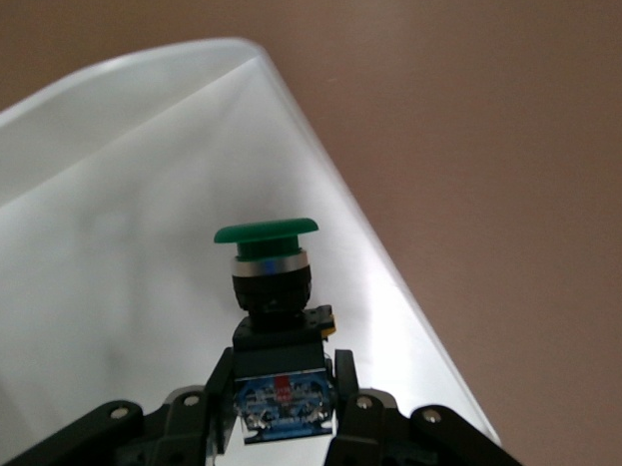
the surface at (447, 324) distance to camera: 21.5 centimetres.
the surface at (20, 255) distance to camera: 21.0 centimetres.
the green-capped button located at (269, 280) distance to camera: 13.5 centimetres.
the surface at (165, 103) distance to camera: 20.9 centimetres.
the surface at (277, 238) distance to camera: 13.8 centimetres.
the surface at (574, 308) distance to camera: 22.0 centimetres.
